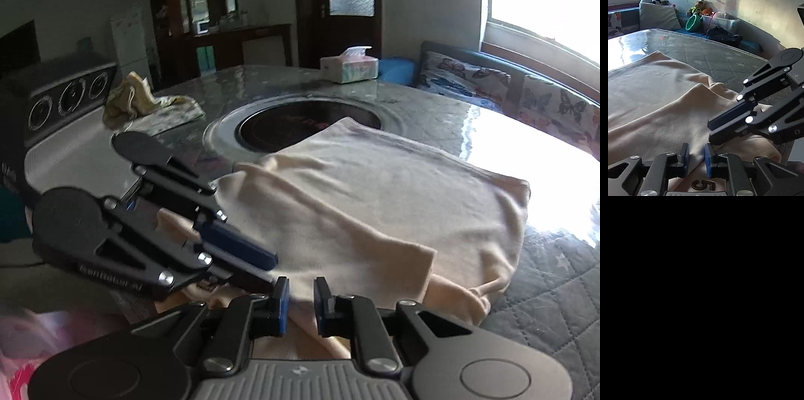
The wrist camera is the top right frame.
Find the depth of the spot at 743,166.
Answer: 87 millimeters
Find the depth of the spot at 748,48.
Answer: 1753 millimeters
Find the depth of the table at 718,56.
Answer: 465 millimeters
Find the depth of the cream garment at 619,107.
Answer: 225 millimeters
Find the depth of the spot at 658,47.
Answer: 483 millimeters
